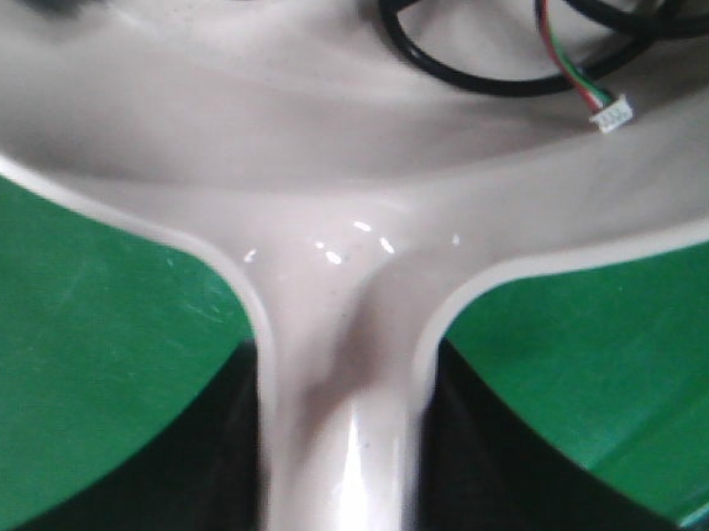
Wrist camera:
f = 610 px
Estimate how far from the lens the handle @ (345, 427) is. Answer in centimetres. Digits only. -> 10
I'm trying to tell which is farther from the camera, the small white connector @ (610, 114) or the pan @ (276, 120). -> pan
